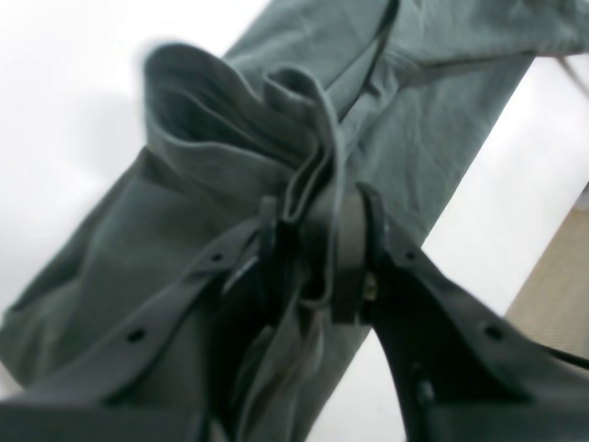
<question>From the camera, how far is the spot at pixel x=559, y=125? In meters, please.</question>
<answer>It's about 0.27 m away.</answer>
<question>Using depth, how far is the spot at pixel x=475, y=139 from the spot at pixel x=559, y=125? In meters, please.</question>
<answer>It's about 0.09 m.</answer>
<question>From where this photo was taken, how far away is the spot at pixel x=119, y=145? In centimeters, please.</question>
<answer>Estimated at 20 cm.</answer>
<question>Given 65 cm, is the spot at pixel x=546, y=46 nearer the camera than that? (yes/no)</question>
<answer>yes</answer>
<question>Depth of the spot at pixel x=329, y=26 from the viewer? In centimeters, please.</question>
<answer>Somewhere near 23 cm.</answer>
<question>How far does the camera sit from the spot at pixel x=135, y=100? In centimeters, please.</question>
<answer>The depth is 20 cm.</answer>
